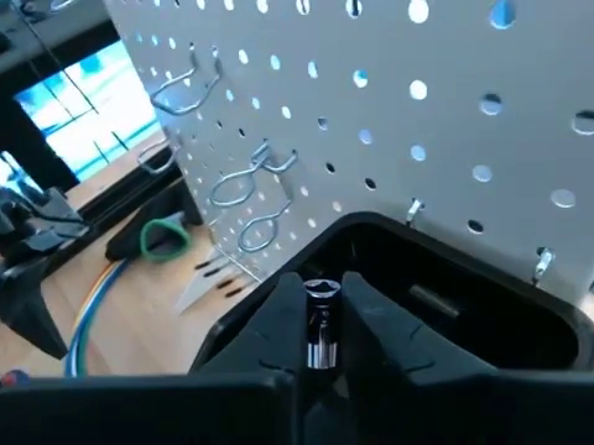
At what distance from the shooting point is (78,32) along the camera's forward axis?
79.5cm

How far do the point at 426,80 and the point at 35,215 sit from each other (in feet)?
2.08

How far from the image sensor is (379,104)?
0.16 meters

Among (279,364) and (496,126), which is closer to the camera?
(279,364)

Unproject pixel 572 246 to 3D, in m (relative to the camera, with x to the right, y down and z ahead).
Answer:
(0.093, 0.008, 0.137)

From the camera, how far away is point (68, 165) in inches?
34.59

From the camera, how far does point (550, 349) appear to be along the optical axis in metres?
0.15

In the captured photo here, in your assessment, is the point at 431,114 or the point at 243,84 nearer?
the point at 431,114

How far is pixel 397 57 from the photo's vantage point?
14.0 centimetres

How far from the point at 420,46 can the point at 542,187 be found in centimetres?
6.1

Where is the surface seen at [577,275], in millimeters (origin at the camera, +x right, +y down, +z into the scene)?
(98, 18, 142)

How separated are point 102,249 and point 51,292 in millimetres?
87

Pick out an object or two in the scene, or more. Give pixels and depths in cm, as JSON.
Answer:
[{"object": "black bin", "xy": [464, 303], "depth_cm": 17.2}]

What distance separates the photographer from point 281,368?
0.06 metres

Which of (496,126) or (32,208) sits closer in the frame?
(496,126)

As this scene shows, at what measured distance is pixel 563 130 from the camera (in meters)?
0.12

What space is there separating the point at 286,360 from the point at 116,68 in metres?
0.98

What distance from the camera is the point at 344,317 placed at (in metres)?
0.09
